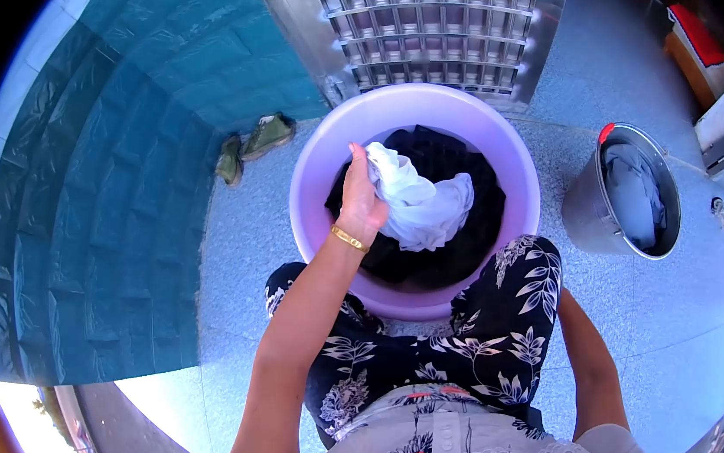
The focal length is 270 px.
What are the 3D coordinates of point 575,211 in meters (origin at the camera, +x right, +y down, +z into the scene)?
(0.587, -0.054, 0.561)

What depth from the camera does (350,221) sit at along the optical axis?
0.331 m

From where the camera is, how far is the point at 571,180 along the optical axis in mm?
620

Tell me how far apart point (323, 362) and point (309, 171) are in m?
0.438

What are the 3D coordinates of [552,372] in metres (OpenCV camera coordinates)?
(0.535, 0.405, 0.519)

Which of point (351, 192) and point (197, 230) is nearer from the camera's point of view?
point (351, 192)

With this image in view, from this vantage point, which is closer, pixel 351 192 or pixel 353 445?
pixel 353 445

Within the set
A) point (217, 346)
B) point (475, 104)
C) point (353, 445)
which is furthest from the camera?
point (217, 346)

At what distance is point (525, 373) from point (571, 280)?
476 millimetres

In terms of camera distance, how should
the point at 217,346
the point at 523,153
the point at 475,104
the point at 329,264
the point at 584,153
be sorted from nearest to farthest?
the point at 329,264 → the point at 523,153 → the point at 475,104 → the point at 584,153 → the point at 217,346

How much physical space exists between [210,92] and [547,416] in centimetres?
144.6

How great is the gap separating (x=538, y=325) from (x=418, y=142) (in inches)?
22.37

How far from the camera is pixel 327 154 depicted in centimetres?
64.2

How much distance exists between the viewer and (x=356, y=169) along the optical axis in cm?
33.6

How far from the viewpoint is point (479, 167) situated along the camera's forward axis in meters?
0.648

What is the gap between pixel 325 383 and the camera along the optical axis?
340 millimetres

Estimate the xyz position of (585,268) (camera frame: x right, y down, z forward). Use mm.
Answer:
(649, 109, 563)

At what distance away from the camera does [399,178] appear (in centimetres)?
33.5

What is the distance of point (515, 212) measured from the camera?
0.532 meters

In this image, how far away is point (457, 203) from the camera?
58.5cm

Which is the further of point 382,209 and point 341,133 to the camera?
point 341,133

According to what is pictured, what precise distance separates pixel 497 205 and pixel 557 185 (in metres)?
0.260

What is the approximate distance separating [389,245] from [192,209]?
0.715 meters
